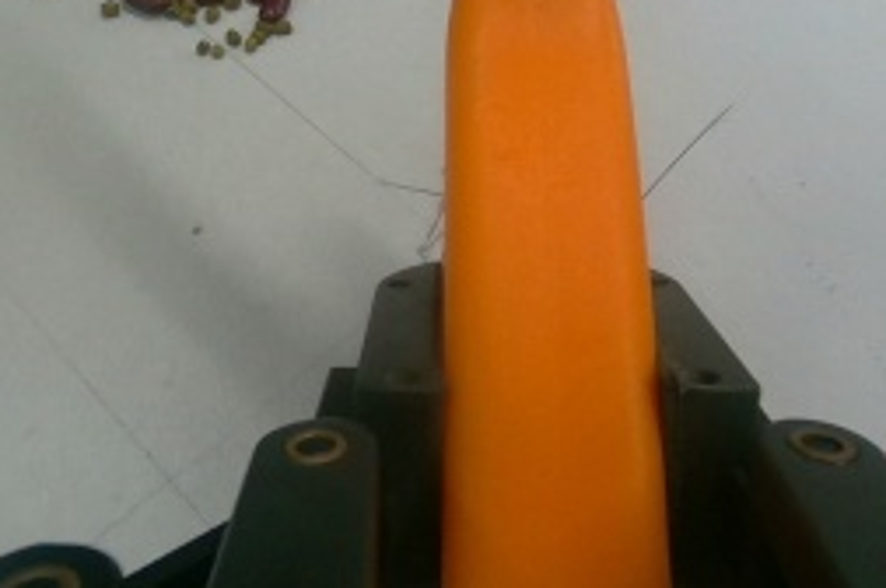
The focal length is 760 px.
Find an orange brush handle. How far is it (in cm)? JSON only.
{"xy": [555, 491], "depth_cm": 7.5}
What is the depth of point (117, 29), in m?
0.235
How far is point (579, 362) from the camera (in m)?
0.080
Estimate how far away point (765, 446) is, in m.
0.072
